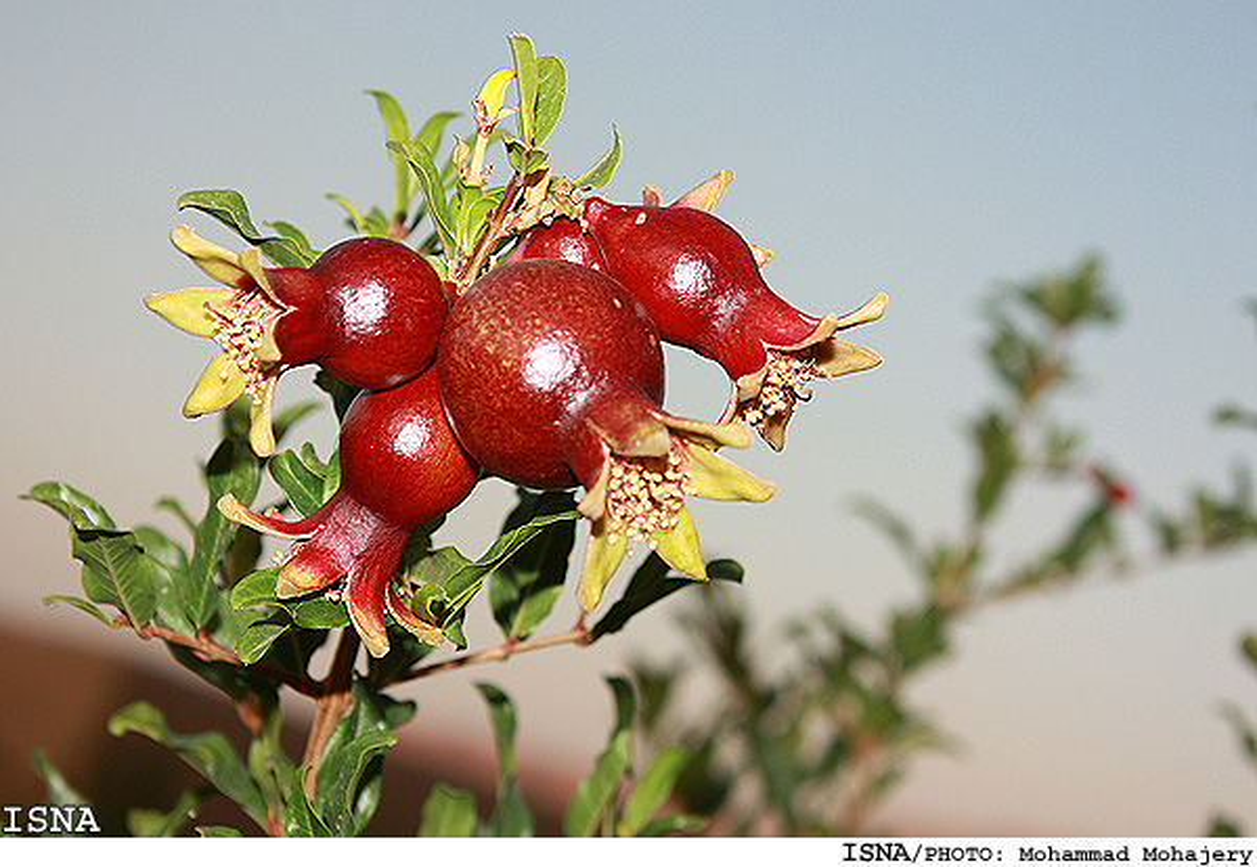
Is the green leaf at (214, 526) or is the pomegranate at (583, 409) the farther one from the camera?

Comparing the pomegranate at (583, 409) and the green leaf at (214, 526), the more distant object is the green leaf.

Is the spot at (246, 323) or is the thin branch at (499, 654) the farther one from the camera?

Comparing the thin branch at (499, 654) and the spot at (246, 323), the more distant object is the thin branch at (499, 654).

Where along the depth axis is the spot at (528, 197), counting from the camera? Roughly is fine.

The range from the camera to the spot at (528, 197) is 20 centimeters.

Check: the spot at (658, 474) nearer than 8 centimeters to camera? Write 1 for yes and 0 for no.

0

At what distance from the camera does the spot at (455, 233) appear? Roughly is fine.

The spot at (455, 233) is at a depth of 21 centimeters.

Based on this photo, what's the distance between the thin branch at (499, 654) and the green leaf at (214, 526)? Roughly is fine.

Measured point to point, the thin branch at (499, 654) and the green leaf at (214, 526) are 6 centimeters apart.

